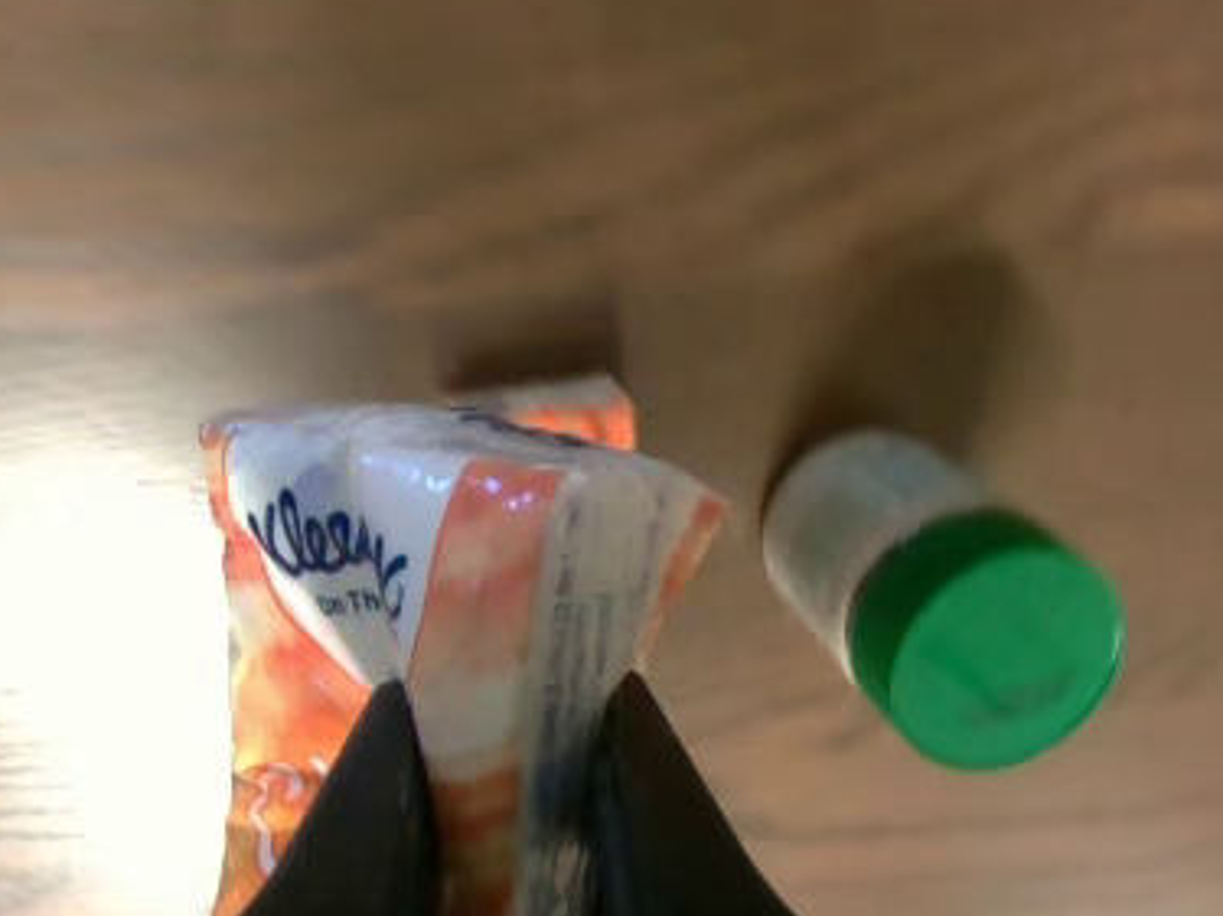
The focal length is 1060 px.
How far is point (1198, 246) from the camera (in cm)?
33.5
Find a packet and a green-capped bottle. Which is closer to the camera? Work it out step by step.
Packet: pixel (461, 549), depth ≈ 8.1 cm
Green-capped bottle: pixel (963, 614), depth ≈ 26.1 cm
Depths: 8.1 < 26.1
Answer: packet
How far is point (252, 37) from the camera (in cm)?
27.0
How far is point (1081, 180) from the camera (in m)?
0.321
